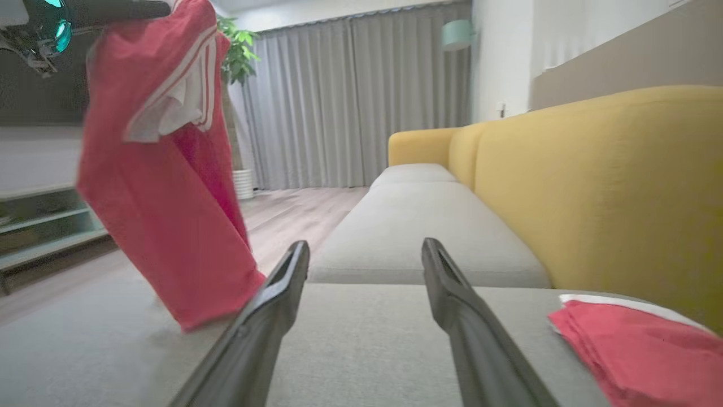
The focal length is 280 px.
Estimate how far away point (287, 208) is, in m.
2.78
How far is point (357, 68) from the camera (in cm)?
343.2
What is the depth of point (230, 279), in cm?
36.2
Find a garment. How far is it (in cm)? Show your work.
Location: (164, 186)
Endpoints: (138, 20), (186, 330)
Span in the image = sqrt((186 - 138)^2 + (330 - 20)^2) = 314 px
Real span: about 33.6 cm
Distance = focal length * real span / span in the image = 280 * 33.6 / 314 = 30.0 cm
